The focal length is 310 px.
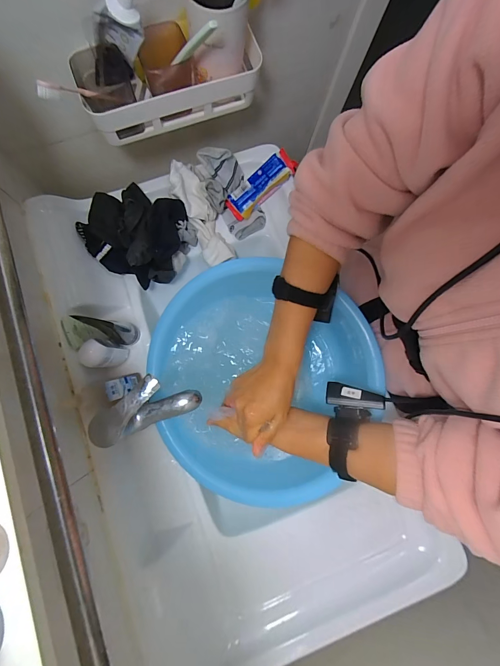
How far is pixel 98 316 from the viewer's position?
521 mm

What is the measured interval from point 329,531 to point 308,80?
84.6cm

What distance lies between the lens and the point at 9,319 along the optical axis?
9.87 inches

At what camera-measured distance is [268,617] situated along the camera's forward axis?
513mm

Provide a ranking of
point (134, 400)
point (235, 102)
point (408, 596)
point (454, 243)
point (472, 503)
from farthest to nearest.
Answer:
point (408, 596), point (235, 102), point (134, 400), point (472, 503), point (454, 243)

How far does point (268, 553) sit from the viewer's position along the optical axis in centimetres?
54.6

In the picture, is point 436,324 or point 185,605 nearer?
point 436,324

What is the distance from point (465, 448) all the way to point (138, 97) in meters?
0.634

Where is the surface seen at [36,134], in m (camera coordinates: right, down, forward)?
(-0.359, -0.334, 0.475)

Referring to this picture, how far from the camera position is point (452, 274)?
0.810 ft

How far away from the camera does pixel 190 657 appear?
0.467 metres

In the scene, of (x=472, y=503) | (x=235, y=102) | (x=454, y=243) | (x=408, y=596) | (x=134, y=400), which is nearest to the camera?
(x=454, y=243)

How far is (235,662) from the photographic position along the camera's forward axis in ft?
1.591

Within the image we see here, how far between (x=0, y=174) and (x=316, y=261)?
0.581 metres

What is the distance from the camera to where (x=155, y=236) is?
0.490 meters

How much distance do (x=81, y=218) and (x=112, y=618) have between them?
1.975 ft

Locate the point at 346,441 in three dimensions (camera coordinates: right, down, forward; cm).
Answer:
(10.9, 12.2, 38.0)

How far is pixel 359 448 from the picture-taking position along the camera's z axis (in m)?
0.370

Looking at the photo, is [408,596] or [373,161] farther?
[408,596]

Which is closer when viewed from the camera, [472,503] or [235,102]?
[472,503]

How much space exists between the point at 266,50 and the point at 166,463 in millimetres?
725

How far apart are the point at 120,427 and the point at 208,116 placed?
1.533 ft

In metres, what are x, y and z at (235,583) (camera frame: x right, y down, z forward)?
(-0.026, 0.387, 0.523)
